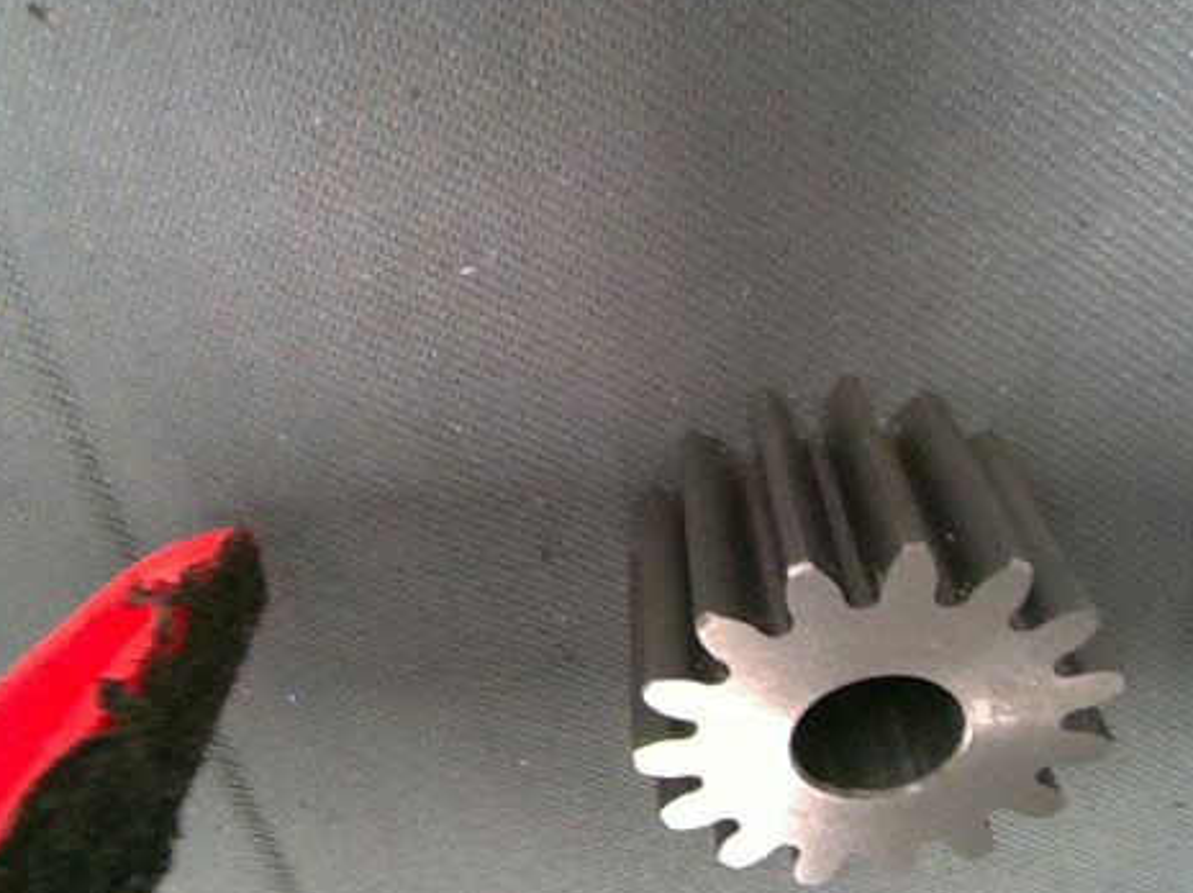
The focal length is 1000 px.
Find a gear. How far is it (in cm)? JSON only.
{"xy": [863, 619], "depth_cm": 7.4}
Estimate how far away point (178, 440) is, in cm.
9.3
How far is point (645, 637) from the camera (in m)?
0.082
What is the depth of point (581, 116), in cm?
8.0
